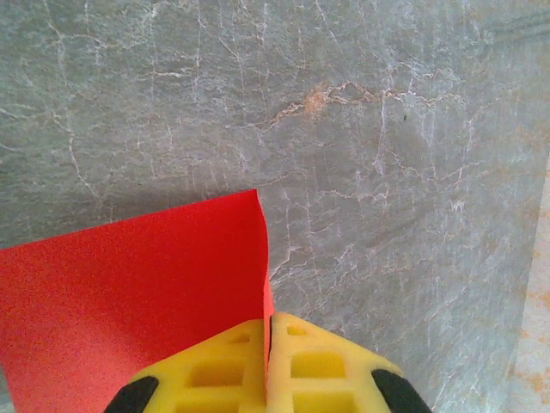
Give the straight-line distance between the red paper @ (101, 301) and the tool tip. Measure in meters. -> Looks like 0.055 m.
